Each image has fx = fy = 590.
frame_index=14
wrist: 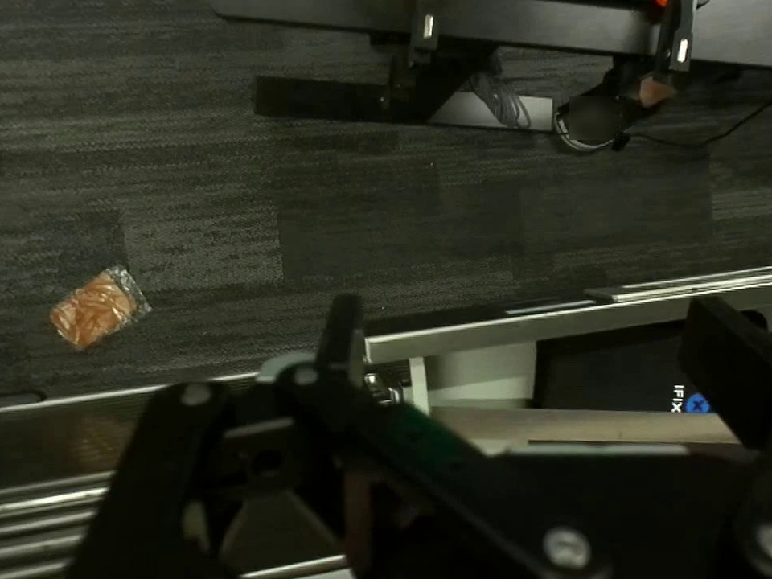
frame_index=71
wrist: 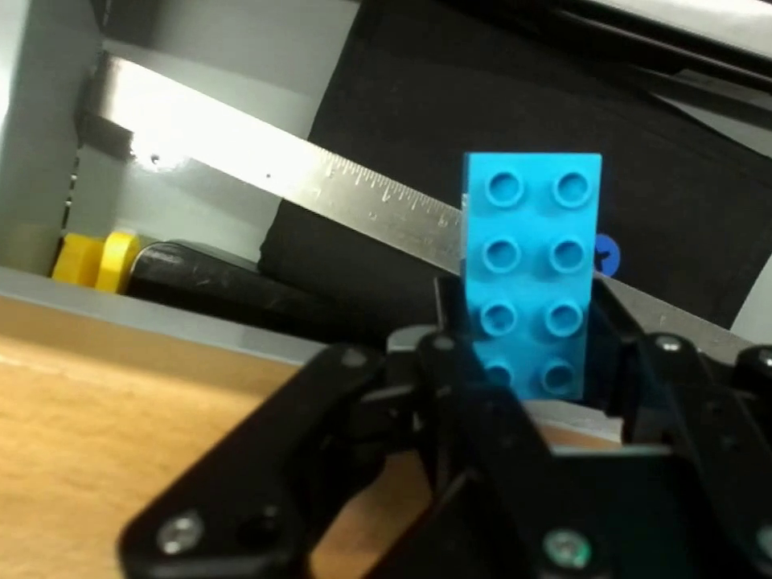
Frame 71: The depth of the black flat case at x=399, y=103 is 0.3 metres.
